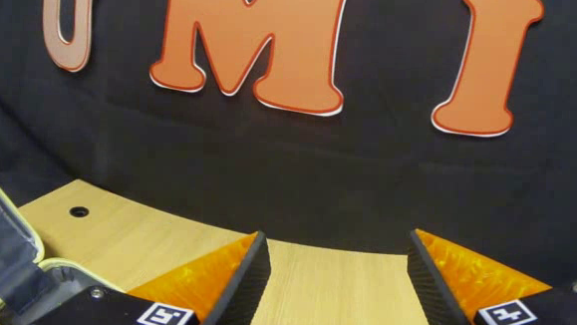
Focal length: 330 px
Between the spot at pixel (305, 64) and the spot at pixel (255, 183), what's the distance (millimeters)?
280 millimetres.
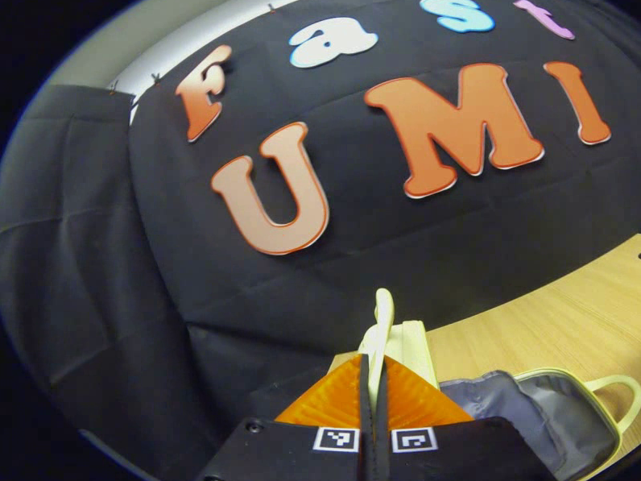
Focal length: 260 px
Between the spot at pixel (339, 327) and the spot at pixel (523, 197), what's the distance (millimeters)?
614 millimetres.
